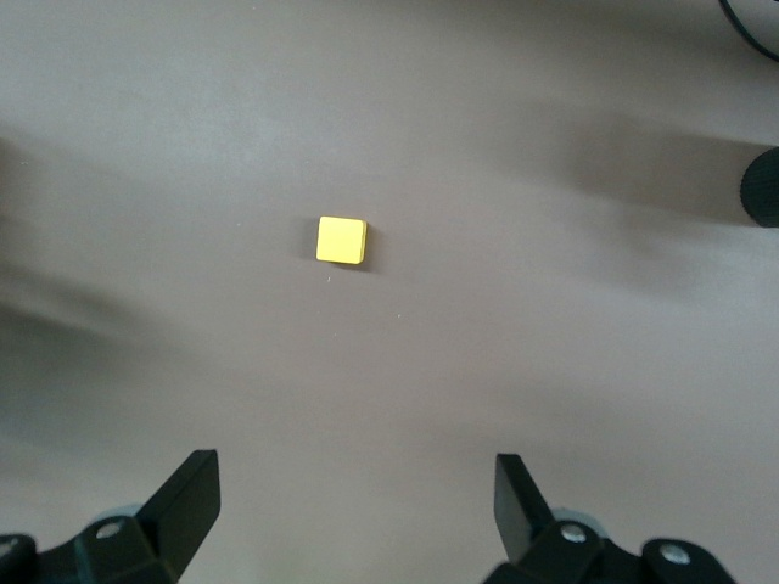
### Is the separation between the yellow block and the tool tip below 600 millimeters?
Yes

